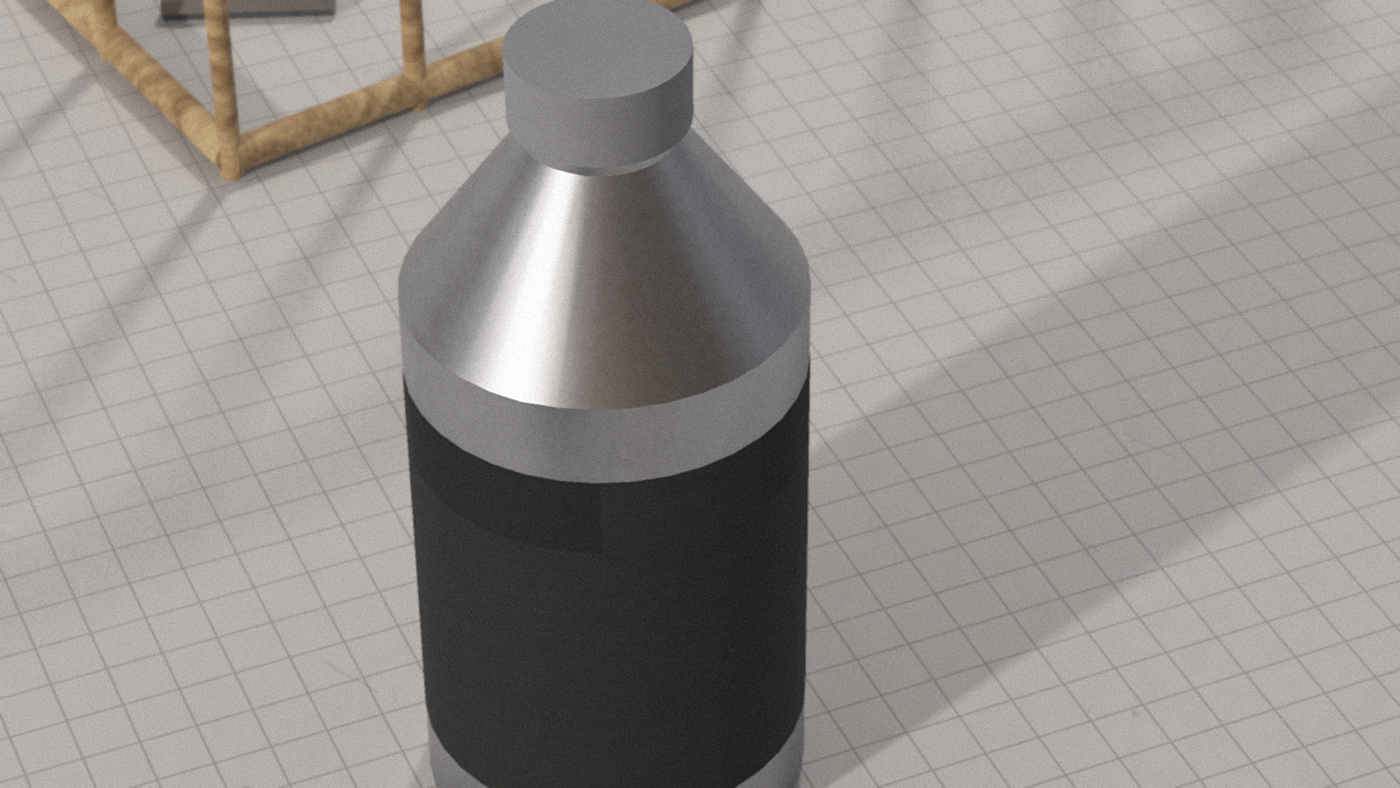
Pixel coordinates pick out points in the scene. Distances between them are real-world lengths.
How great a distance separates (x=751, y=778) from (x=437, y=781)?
5.9cm

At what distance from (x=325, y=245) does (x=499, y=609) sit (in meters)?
0.198

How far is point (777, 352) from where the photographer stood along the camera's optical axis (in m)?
0.611

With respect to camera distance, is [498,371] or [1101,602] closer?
[498,371]

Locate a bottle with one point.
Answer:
[608, 434]

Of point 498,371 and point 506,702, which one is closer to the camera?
point 498,371

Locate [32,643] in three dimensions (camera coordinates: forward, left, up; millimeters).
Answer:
(714, 125, -47)

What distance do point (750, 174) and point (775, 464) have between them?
0.215 meters

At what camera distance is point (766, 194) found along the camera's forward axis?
82.6cm

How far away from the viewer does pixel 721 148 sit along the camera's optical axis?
2.755 ft

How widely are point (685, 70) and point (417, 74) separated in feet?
0.854

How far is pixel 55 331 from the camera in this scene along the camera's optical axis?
789mm

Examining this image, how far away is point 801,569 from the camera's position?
65.4 centimetres

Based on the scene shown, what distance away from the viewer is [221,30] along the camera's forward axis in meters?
0.807

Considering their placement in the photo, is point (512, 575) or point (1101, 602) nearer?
point (512, 575)

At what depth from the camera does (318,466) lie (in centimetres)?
75.4

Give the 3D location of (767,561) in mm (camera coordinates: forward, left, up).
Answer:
(636, -11, -28)

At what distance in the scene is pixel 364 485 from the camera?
75.0 cm
